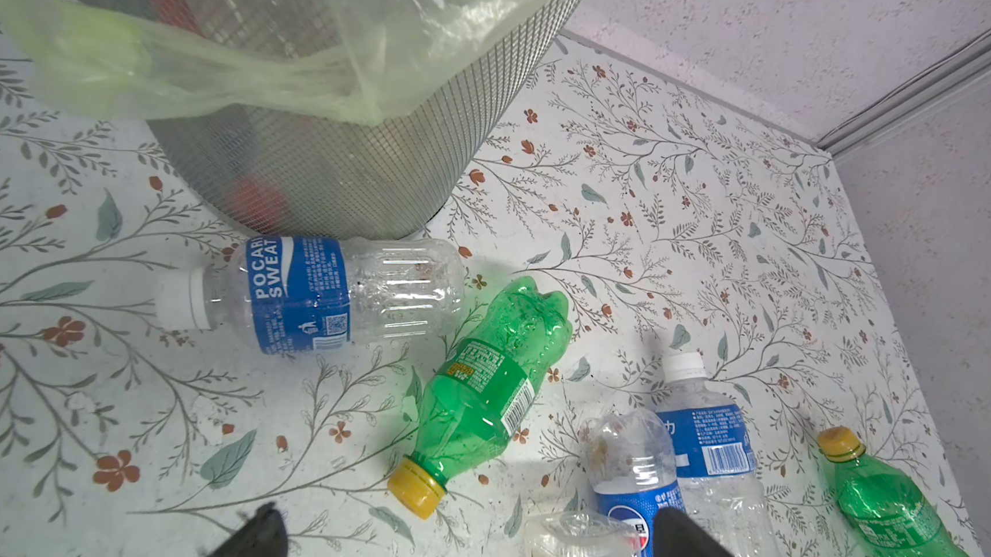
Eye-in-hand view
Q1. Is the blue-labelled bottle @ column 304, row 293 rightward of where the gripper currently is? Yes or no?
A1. no

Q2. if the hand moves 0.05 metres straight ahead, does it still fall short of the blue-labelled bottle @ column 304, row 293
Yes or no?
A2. yes

